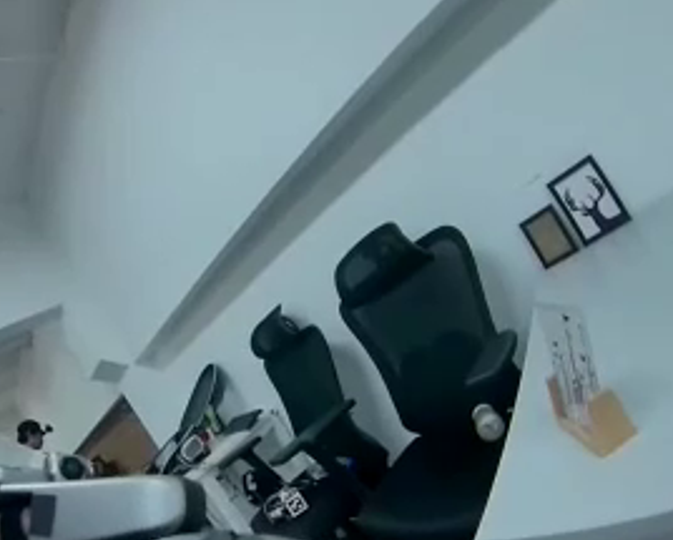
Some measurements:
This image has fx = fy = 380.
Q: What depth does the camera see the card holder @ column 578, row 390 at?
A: 35.2 cm or so.
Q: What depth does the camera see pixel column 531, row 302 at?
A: 115.8 cm or so.
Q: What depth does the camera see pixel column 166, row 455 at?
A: 154.0 cm or so.
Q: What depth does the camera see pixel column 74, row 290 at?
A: 225.3 cm or so.
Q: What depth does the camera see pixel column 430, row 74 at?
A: 114.4 cm or so.
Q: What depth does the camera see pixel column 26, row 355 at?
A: 382.3 cm or so.
